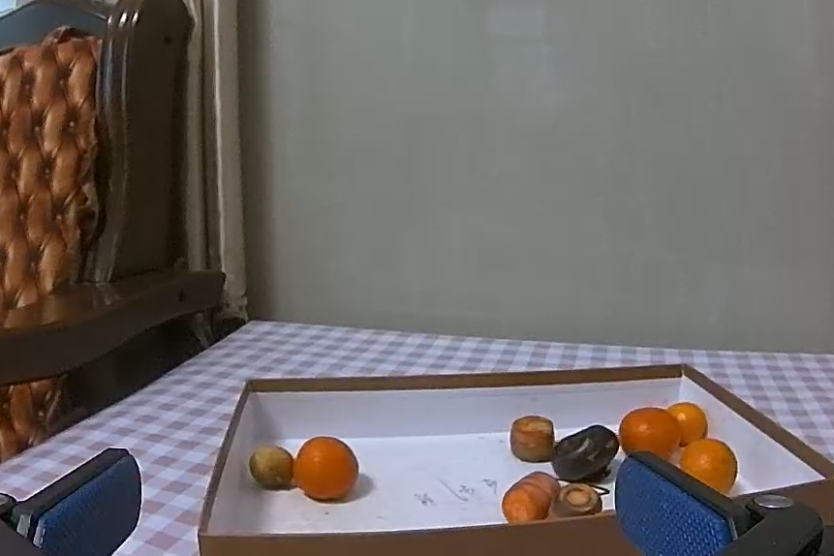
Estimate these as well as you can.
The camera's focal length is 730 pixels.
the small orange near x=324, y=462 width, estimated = 0.036 m
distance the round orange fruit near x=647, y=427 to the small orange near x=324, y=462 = 0.204 m
